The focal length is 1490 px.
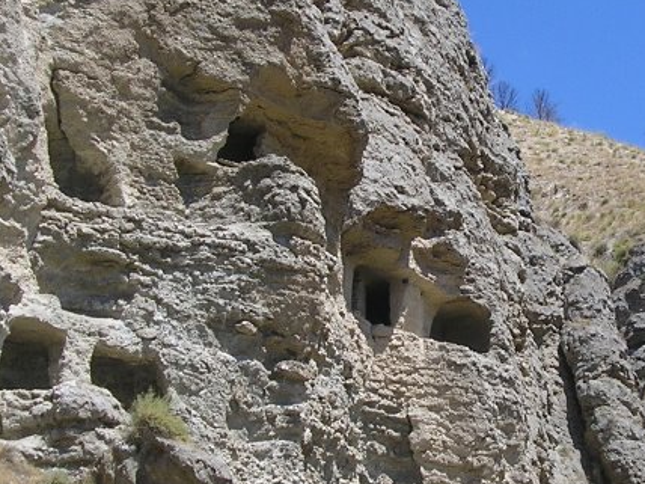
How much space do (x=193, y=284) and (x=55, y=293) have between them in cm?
140

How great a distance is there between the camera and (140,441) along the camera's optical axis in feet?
44.3

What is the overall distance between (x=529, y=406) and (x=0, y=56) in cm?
897

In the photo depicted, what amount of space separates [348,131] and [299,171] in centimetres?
107

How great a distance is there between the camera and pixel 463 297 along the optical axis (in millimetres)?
19095

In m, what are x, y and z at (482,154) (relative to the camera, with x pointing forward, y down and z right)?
(22.33, -1.32, 2.42)

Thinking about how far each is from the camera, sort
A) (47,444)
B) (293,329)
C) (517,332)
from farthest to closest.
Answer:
(517,332) → (293,329) → (47,444)

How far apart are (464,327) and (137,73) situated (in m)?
6.22

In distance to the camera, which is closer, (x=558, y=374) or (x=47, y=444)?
(x=47, y=444)

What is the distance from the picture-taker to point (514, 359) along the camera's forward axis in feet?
64.6

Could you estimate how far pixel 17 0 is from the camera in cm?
1412

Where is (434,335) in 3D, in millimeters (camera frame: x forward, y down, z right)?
(19665, 1240, 1490)

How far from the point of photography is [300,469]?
14700 mm

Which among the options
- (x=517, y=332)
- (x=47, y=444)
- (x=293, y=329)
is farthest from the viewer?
(x=517, y=332)

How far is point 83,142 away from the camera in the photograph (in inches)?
608

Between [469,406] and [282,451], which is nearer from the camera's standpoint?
[282,451]

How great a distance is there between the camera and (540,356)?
22.2 m

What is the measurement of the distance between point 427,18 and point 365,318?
19.6 ft

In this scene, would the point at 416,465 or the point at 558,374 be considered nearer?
the point at 416,465

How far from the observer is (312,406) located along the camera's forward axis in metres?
15.2

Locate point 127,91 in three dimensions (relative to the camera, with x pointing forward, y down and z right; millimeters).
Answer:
(15742, -1569, -2021)

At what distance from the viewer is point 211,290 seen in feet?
49.3

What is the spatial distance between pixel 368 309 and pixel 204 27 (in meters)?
4.62
